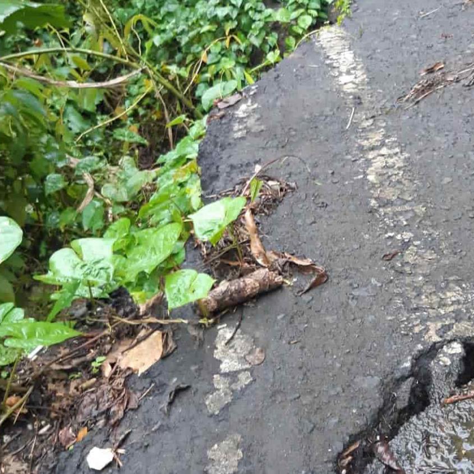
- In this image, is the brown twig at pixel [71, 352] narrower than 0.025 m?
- Yes
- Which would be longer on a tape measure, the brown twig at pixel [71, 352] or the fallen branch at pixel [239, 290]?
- The brown twig
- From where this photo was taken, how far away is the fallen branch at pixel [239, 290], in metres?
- About 1.79 m
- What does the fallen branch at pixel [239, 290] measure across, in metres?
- About 0.06 m
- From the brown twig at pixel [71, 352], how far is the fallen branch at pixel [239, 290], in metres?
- About 0.52 m
